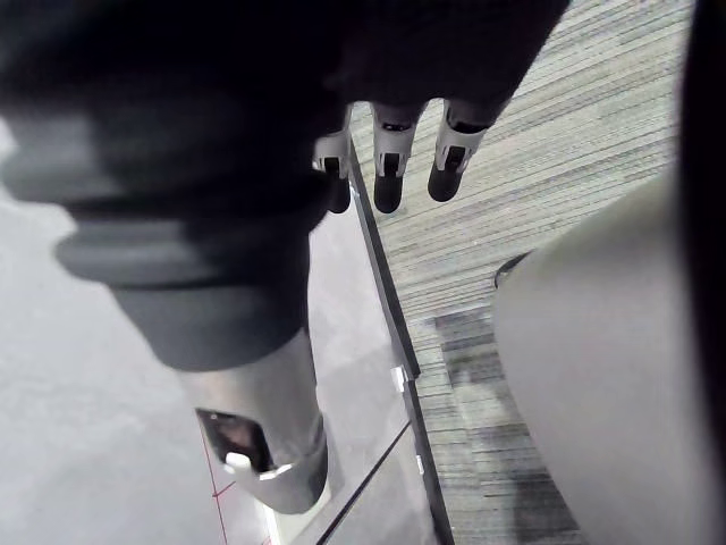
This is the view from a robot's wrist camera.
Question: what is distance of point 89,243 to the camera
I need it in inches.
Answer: ~1.8 in

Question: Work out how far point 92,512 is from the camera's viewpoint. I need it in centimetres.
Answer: ~17.2 cm

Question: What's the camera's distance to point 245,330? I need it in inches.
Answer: ~2.1 in

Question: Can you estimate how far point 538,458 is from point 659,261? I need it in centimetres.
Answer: ~61.2 cm

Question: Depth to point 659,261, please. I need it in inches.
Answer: ~2.6 in

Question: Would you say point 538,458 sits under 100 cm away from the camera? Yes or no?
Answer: yes

